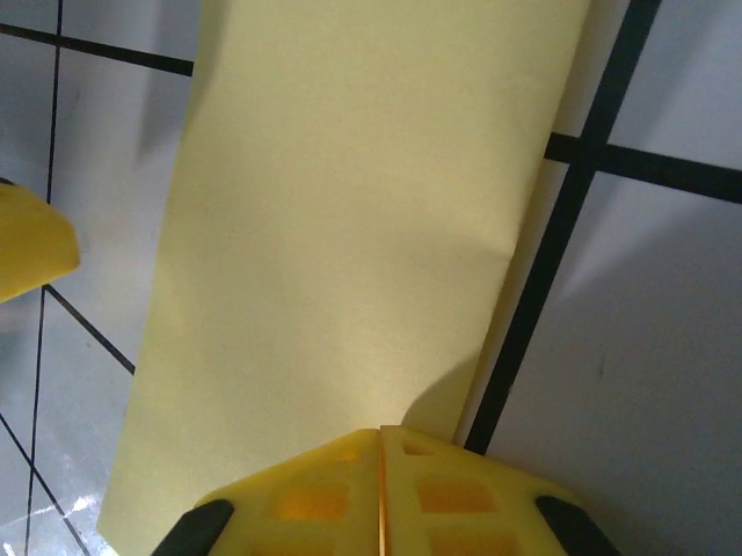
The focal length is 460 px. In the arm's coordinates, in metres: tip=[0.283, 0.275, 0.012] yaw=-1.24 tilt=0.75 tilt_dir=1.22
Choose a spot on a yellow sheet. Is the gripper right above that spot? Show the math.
Yellow sheet: at (364, 138)
Where the gripper would land: (385, 449)
Gap right in the image ≈ -0.001 m
Gap up in the image ≈ 0.064 m
Image right, in the arm's axes = (cos(yaw), sin(yaw)) = (cos(-1.24), sin(-1.24)) = (0.325, -0.946)
Image up, in the arm's axes = (-sin(yaw), cos(yaw)) = (0.946, 0.325)
Move = gap right · image right + gap up · image up = -0.001 · (0.325, -0.946) + 0.064 · (0.946, 0.325) = (0.060, 0.022) m
Target = tip + move = (0.283, 0.275) + (0.060, 0.022) = (0.343, 0.297) m
Distance to move = √(0.060² + 0.022²) = 0.064 m
Lined up (within 0.02 m)? 0.064 ≥ 0.02, so no
